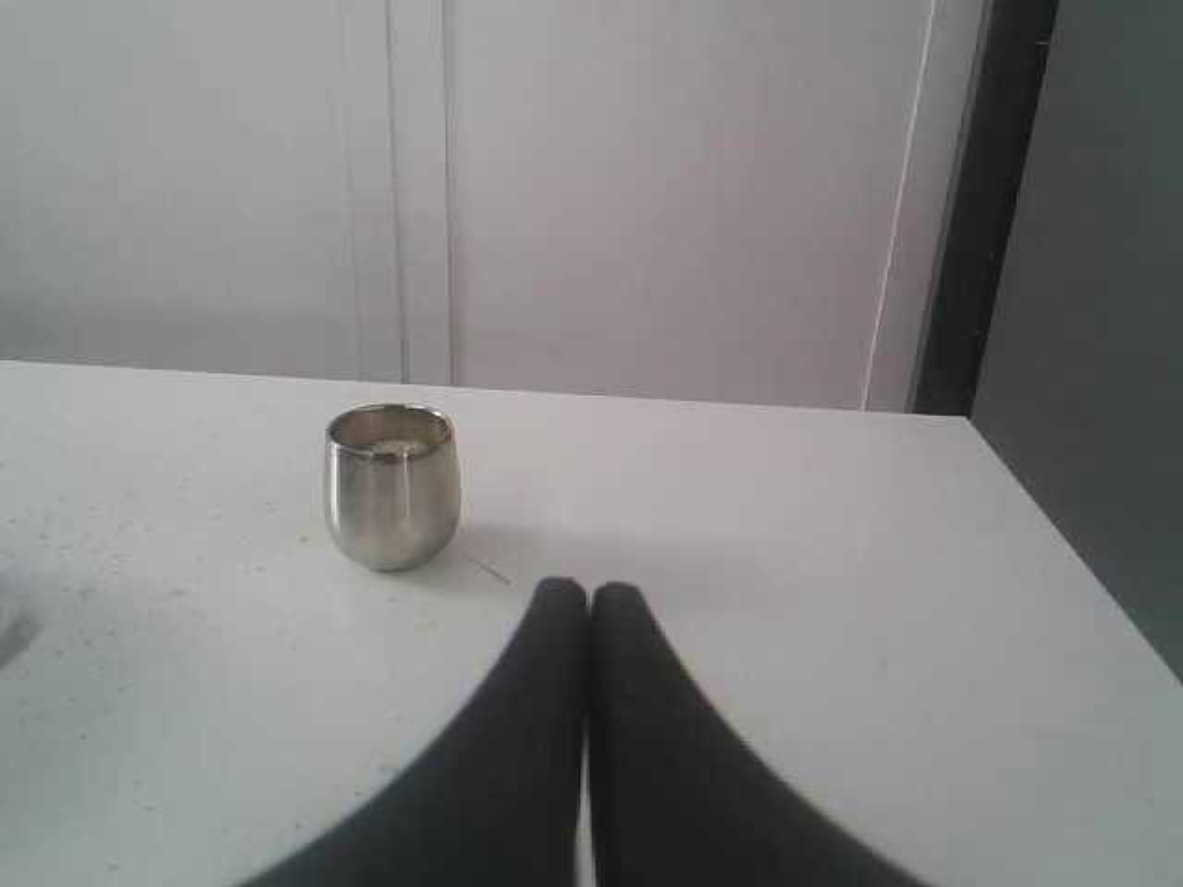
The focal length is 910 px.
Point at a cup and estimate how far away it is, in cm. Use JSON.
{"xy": [392, 483], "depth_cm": 49.3}
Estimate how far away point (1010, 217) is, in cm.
90.0
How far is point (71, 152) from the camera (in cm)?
104.9
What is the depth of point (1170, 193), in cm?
55.1
